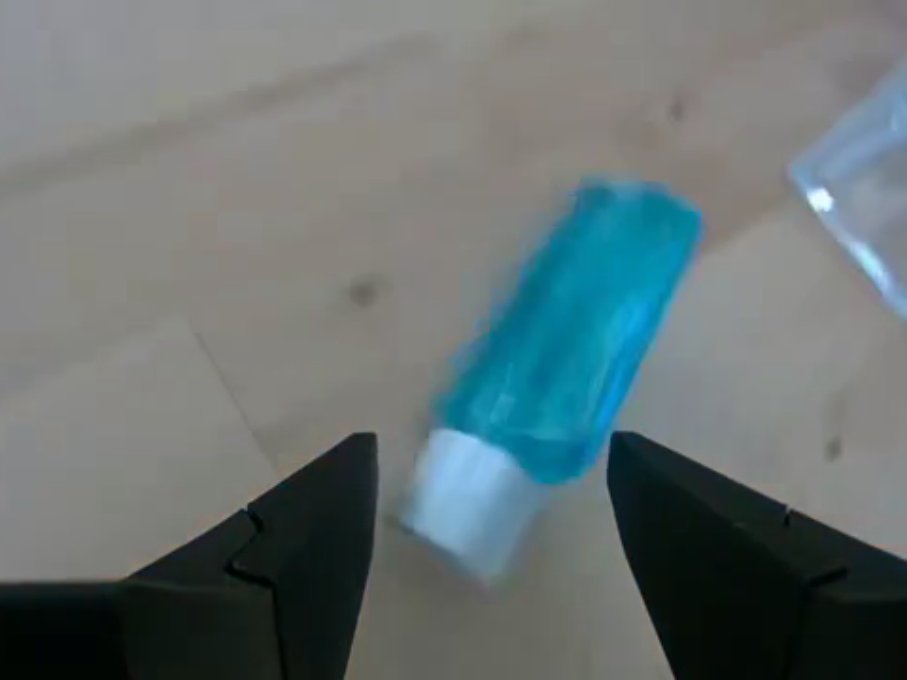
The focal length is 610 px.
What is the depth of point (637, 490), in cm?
9.3
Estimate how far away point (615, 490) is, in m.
0.104
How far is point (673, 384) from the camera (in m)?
0.142
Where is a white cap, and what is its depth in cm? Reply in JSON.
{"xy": [458, 507], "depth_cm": 11.4}
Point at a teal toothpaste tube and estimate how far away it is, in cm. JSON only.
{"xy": [569, 331], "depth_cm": 12.3}
